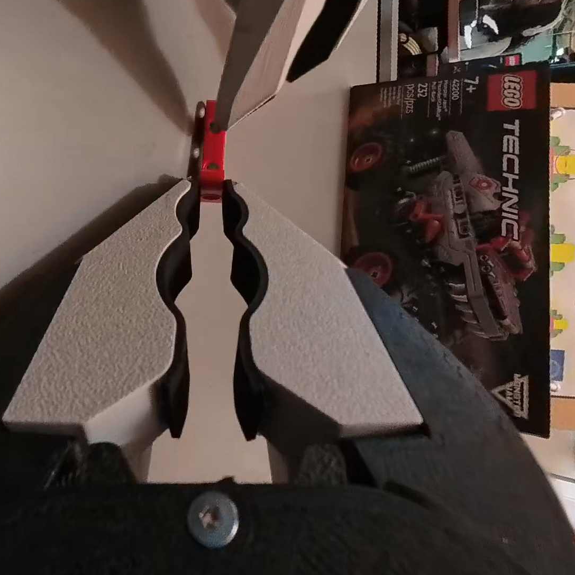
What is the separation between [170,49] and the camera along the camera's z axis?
0.423 feet

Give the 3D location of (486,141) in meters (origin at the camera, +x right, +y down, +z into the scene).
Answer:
(0.146, -0.113, 0.338)

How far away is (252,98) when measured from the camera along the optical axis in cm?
13.0

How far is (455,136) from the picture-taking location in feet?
1.129

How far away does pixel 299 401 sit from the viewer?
0.235 feet

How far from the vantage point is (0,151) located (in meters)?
0.079

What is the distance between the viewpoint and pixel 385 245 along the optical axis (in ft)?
1.188

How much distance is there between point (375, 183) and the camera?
364 mm

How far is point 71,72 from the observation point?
93 mm

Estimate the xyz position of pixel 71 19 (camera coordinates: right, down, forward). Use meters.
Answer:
(-0.054, -0.067, 0.091)

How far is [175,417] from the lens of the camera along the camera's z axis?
0.081 meters
